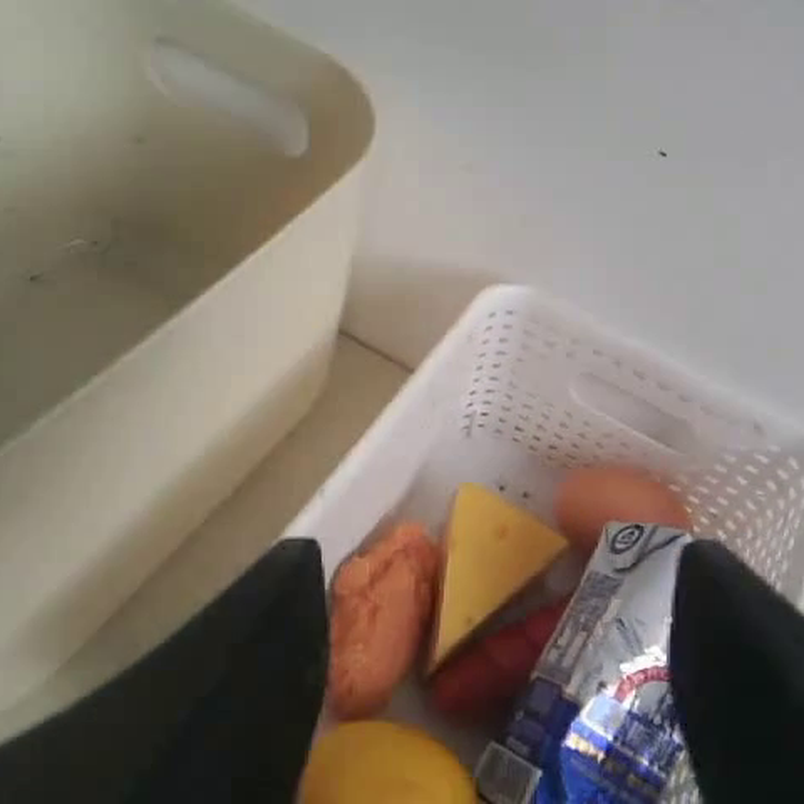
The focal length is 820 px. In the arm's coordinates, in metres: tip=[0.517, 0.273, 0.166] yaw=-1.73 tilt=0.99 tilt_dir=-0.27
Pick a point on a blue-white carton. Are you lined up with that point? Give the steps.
Blue-white carton: at (592, 687)
Where the gripper would land if lowered straight down: (400, 784)
Offset right in the image ≈ 0.055 m
Offset up in the image ≈ 0.026 m
Image right, in the arm's axes = (cos(yaw), sin(yaw)) = (cos(-1.73), sin(-1.73)) = (-0.159, -0.987)
Image up, in the arm's axes = (-sin(yaw), cos(yaw)) = (0.987, -0.159)
Move = offset right * image right + offset up * image up = 0.055 * (-0.159, -0.987) + 0.026 * (0.987, -0.159) = (0.017, -0.058) m
New position = tip + move = (0.517, 0.273) + (0.017, -0.058) = (0.534, 0.215) m
Distance to move = sqrt(0.017^2 + (-0.058)^2) = 0.060 m
Lined up (within 0.02 m)? 0.060 >= 0.02, so no
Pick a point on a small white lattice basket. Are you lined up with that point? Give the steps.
Small white lattice basket: at (516, 360)
Where the gripper would land if lowered straight down: (400, 784)
Offset right in the image ≈ 0.037 m
Offset up in the image ≈ 0.159 m
Image right, in the arm's axes = (cos(yaw), sin(yaw)) = (cos(-1.73), sin(-1.73)) = (-0.159, -0.987)
Image up, in the arm's axes = (-sin(yaw), cos(yaw)) = (0.987, -0.159)
Move = offset right * image right + offset up * image up = 0.037 * (-0.159, -0.987) + 0.159 * (0.987, -0.159) = (0.151, -0.062) m
New position = tip + move = (0.517, 0.273) + (0.151, -0.062) = (0.668, 0.211) m
Distance to move = sqrt(0.151^2 + (-0.062)^2) = 0.163 m
Lined up (within 0.02 m)? 0.163 >= 0.02, so no
